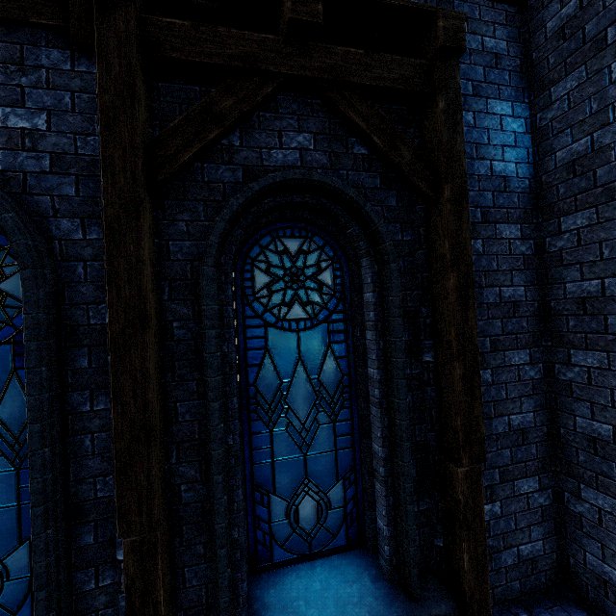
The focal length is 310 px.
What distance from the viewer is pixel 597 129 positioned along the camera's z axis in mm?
3133

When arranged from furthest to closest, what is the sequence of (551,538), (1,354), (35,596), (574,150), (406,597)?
(551,538) → (574,150) → (406,597) → (1,354) → (35,596)

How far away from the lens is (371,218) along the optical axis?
295 centimetres

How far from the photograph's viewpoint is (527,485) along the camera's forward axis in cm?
362

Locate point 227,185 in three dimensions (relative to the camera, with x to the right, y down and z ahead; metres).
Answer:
(-0.76, -1.16, 2.90)

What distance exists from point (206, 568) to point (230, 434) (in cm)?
120

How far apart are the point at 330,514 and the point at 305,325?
2.13m

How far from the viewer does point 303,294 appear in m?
3.45

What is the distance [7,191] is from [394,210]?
345 centimetres

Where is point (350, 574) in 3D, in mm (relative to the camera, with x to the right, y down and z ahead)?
(447, 2780, 3217)

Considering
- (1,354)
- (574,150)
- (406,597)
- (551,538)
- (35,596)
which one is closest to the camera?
(35,596)

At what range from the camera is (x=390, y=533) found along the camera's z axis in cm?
311

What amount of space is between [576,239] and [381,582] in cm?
417

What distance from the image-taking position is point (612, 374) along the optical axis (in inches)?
123

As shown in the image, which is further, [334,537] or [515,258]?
[515,258]

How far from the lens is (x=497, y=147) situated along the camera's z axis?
12.1 ft

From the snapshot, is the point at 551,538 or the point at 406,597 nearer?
the point at 406,597

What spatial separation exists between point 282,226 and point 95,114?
1.89 meters

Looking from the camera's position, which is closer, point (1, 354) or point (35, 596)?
point (35, 596)

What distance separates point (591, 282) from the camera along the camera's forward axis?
3.25m

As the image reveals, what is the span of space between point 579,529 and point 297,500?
10.6 ft

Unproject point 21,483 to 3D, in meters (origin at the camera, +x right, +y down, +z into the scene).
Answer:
(-2.57, 1.58, 2.77)

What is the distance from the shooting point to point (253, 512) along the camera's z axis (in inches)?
128
